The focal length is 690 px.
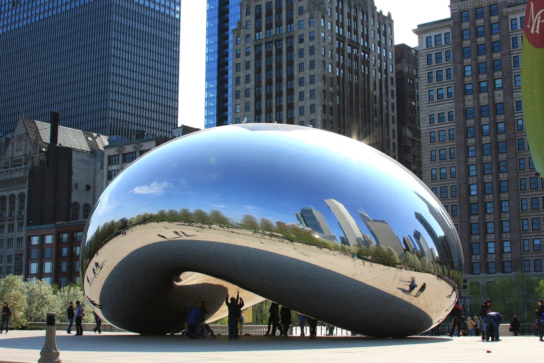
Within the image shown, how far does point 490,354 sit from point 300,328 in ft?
55.7

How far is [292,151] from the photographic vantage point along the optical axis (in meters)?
18.3

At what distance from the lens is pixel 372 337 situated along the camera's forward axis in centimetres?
2011

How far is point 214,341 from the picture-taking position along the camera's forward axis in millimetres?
19188

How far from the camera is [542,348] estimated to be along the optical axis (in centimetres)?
1709

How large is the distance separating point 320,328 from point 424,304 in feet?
44.9

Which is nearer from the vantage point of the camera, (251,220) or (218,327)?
(251,220)

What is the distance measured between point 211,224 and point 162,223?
1487 mm

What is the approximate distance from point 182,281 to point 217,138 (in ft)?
15.0

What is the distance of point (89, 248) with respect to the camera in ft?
64.6

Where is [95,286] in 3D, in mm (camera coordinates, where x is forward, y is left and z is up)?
(19969, 5121, -3045)

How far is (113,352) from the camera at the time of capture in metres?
14.6

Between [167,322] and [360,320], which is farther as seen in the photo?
[167,322]

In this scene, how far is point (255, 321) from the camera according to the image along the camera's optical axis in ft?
170

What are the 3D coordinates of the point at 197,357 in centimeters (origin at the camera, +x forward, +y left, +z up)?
(1331, 144, -339)

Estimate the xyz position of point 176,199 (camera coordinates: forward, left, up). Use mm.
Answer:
(17922, 2486, -472)

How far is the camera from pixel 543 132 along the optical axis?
11219 millimetres

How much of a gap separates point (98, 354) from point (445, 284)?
9.47 metres

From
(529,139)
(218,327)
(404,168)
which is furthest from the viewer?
(218,327)

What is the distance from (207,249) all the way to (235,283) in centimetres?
139

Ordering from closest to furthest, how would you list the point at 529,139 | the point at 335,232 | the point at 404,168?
1. the point at 529,139
2. the point at 335,232
3. the point at 404,168

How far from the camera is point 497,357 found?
44.0 ft
